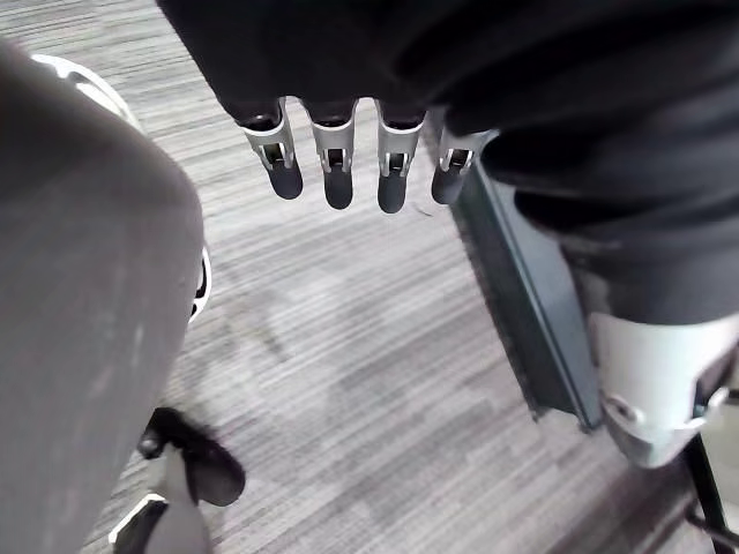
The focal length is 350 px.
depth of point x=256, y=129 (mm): 113
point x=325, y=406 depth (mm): 622
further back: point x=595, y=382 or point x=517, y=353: point x=517, y=353
